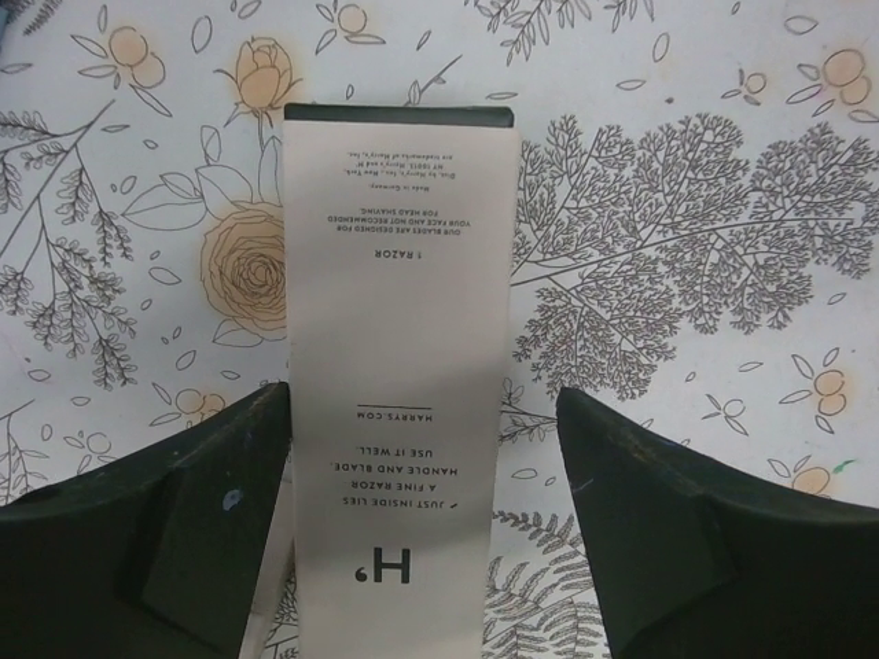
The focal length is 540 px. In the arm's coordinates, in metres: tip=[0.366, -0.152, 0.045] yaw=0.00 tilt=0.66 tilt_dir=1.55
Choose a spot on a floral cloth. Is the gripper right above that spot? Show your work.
Floral cloth: pixel (694, 282)
Where the gripper would land: (423, 399)
Gap right in the image ≈ 0.084 m
Gap up in the image ≈ 0.030 m
Image right, in the arm's axes = (cos(yaw), sin(yaw)) = (cos(0.00), sin(0.00)) = (1.000, 0.000)
Image up, in the arm's axes = (-sin(yaw), cos(yaw)) = (0.000, 1.000)
Move = gap right · image right + gap up · image up = 0.084 · (1.000, 0.000) + 0.030 · (0.000, 1.000) = (0.084, 0.030) m
Target = tip + move = (0.366, -0.152) + (0.084, 0.030) = (0.450, -0.122) m
Length of the move = √(0.084² + 0.030²) = 0.089 m
Lined up (within 0.02 m)? 0.089 ≥ 0.02, so no
